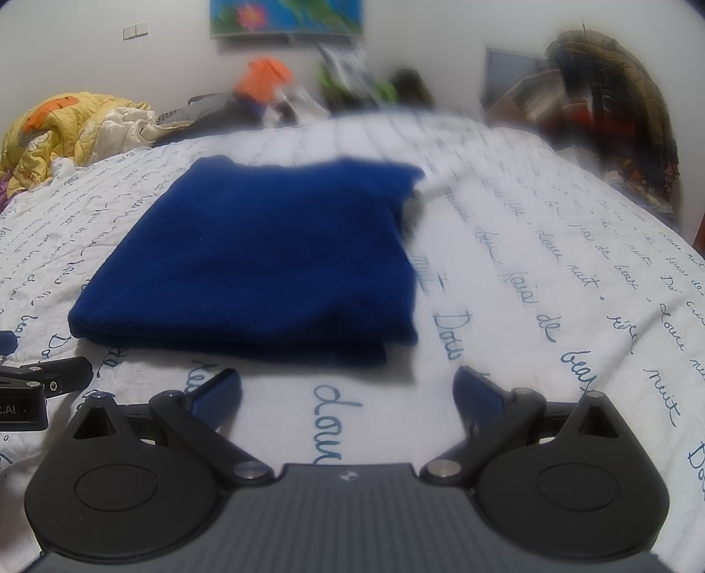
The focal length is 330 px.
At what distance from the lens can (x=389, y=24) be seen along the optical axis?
6.868 feet

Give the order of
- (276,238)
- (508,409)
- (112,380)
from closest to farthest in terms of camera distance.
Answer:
(508,409), (112,380), (276,238)

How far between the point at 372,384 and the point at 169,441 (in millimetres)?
101

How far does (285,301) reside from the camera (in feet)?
0.533

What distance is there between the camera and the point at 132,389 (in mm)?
140

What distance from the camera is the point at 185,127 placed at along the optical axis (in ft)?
2.416

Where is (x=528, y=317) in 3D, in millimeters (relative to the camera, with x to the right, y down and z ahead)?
(111, 14, 184)

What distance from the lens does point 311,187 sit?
0.230 m

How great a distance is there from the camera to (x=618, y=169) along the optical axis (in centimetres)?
109.4

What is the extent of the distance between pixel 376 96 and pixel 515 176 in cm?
227.5

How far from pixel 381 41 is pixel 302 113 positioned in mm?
2168

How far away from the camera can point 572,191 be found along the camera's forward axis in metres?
0.398

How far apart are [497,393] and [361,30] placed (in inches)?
115.21

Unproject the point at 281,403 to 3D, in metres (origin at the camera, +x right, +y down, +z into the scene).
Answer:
(-0.031, 0.049, 0.141)

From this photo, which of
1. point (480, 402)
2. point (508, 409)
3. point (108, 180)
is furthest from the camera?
point (108, 180)

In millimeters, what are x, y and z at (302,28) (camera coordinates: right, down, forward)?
(-346, -1972, 1830)

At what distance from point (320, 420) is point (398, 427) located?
33 millimetres

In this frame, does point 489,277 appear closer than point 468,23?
Yes

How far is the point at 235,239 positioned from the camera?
0.654 feet

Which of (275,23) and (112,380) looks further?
(275,23)

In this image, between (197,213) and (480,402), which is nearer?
(480,402)

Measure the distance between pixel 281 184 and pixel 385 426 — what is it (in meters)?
0.193

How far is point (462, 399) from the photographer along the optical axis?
122mm
